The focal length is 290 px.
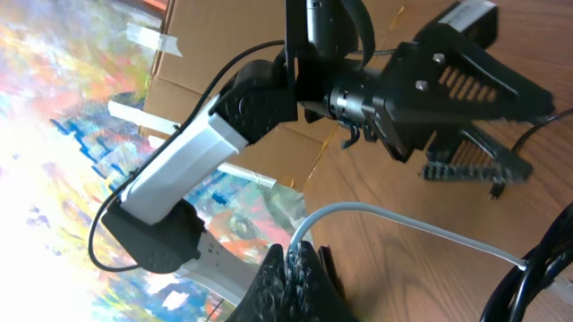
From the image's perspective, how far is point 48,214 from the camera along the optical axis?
111.4cm

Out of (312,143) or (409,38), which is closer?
(409,38)

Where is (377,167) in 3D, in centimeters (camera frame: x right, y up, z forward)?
(21.2, -1.9, 65.8)

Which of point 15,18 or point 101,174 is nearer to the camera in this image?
point 15,18

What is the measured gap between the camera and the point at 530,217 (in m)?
0.33

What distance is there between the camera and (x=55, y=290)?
1316 mm

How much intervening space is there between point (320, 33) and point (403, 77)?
0.09 m

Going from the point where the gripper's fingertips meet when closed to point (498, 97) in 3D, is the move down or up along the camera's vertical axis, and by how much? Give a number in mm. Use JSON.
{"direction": "up", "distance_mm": 70}

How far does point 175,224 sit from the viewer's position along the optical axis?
0.35m

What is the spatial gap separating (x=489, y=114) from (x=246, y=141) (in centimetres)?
19.4

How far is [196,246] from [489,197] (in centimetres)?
39.0

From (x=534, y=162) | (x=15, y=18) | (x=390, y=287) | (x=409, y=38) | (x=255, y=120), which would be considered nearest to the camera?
(x=255, y=120)

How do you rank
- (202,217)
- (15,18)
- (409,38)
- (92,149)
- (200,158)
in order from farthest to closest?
(202,217)
(92,149)
(15,18)
(409,38)
(200,158)

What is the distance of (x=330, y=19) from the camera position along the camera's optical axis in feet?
0.78

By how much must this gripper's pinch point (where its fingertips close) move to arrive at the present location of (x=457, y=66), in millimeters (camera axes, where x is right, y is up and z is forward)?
(110, 93, 86)

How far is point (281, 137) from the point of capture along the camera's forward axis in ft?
3.24

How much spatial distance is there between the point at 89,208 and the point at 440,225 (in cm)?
119.4

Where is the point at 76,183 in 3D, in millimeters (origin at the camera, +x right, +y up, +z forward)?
(-757, -89, 1053)

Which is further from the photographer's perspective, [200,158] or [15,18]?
[15,18]

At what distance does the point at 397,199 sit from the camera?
555mm

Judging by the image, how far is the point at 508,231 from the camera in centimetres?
34.1

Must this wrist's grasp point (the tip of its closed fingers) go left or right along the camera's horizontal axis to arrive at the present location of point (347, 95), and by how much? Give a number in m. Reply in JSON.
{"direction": "right", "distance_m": 0.055}

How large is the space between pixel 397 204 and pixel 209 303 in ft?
3.98

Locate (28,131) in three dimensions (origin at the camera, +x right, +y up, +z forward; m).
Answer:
(-0.841, 0.091, 0.946)

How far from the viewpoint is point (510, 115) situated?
15.7cm

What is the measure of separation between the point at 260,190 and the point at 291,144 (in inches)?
8.70

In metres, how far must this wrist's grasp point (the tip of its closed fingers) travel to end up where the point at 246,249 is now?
1.21
